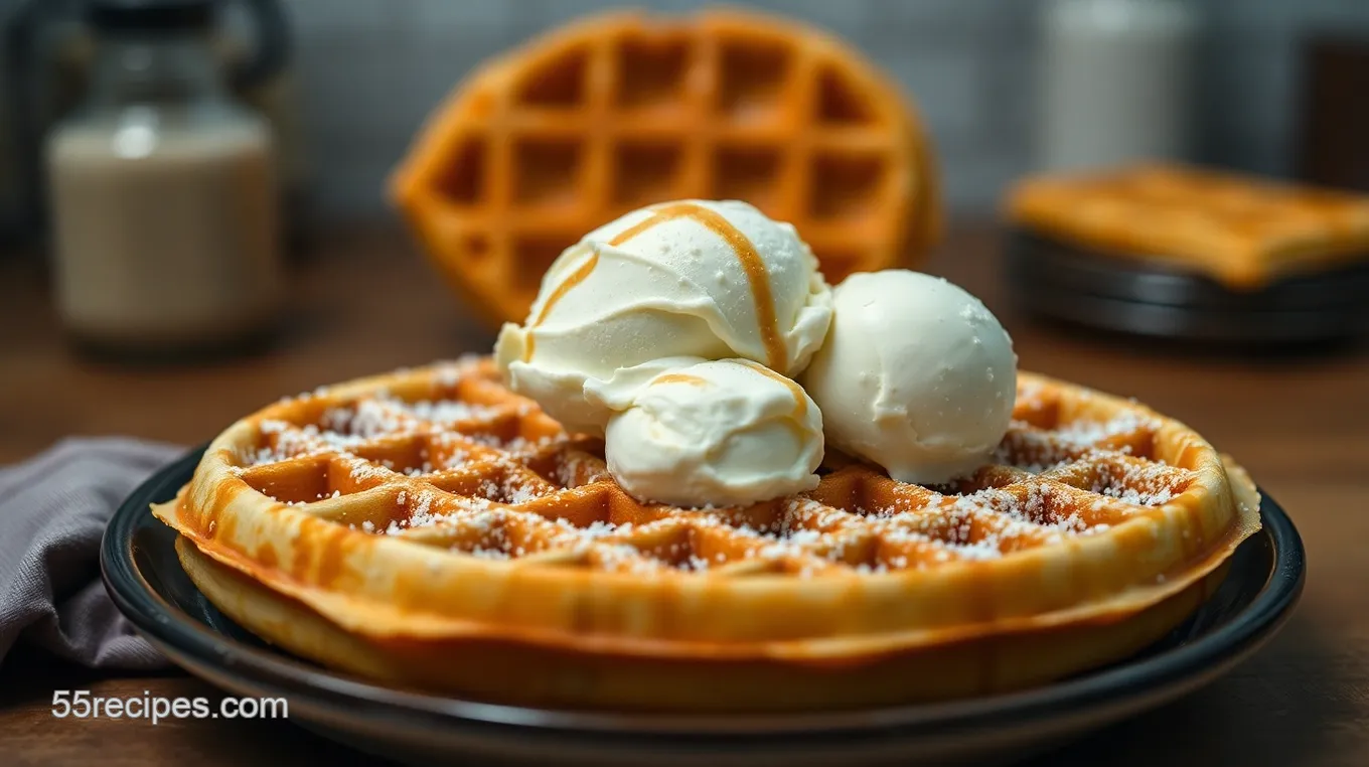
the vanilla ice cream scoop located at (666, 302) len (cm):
6.1
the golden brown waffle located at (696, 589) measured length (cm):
17.6
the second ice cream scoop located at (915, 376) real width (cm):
3.8
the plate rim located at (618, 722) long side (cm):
18.0
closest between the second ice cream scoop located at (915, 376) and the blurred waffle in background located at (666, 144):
second ice cream scoop
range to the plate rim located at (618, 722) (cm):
36.1
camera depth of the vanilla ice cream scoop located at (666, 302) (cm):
43.7
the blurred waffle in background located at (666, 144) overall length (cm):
16.0
